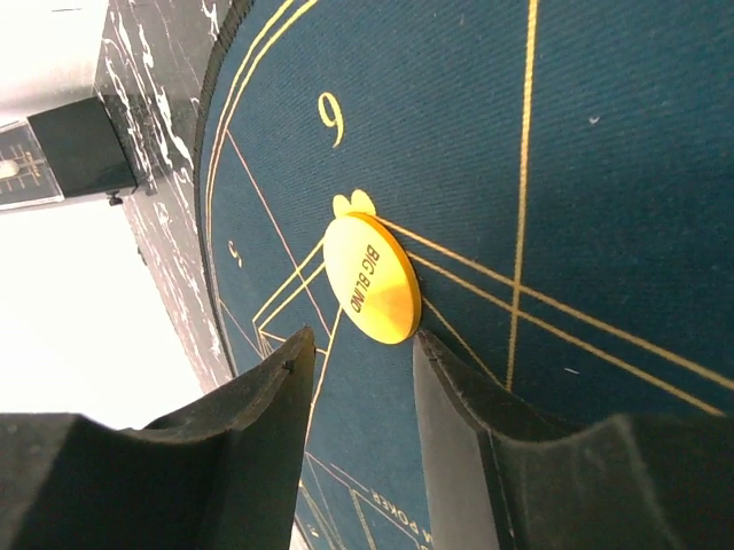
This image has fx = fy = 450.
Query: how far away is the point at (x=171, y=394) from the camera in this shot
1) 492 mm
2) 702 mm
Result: 2) 702 mm
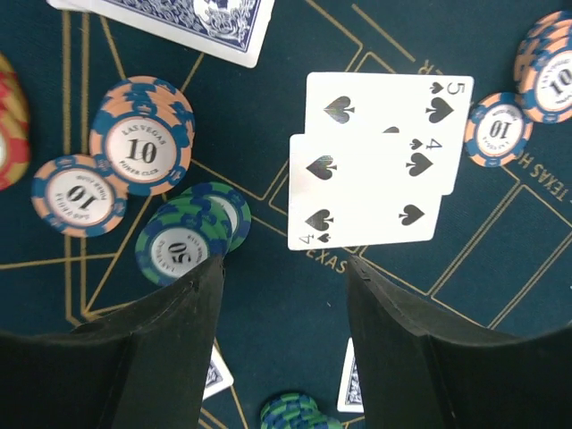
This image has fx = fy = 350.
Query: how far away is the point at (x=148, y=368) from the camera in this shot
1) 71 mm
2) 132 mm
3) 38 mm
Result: 1) 71 mm
